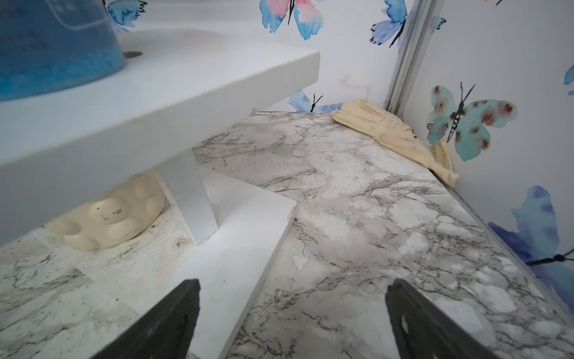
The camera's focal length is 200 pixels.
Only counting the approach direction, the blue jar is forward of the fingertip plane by 0.01 m.
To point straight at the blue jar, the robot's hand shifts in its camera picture up.
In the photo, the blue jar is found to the left of the gripper.
